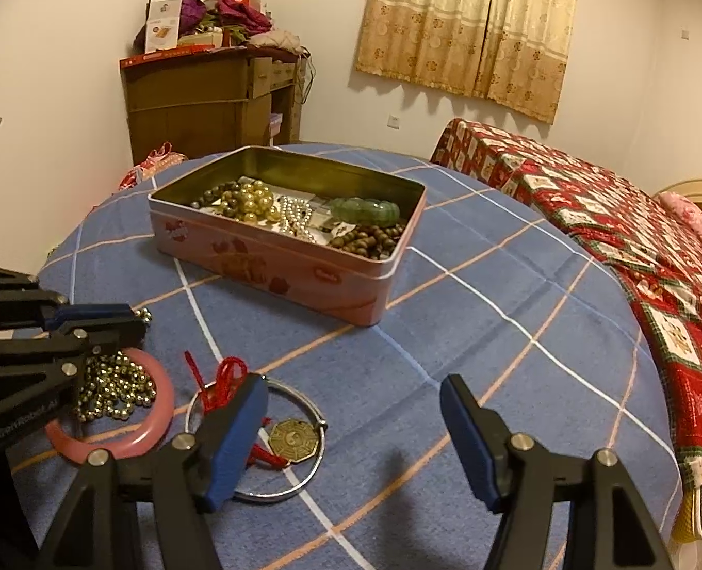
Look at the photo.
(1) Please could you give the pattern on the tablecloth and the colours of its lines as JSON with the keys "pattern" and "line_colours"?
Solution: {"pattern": "crossing lines forming a check", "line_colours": ["white", "orange"]}
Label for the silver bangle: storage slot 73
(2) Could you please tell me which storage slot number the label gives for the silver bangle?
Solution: The label gives storage slot 73 for the silver bangle.
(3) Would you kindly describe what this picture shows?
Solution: Robot grippers reach over a round table in a bedroom, where an open tin of beaded jewellery sits near some bangles, with a bed and a wooden desk behind.
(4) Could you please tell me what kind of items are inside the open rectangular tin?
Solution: Strings of beads and a green translucent item are inside the open tin.
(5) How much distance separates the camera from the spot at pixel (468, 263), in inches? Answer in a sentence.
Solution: In this image, the depth of the spot at pixel (468, 263) is roughly 10.6 inches.
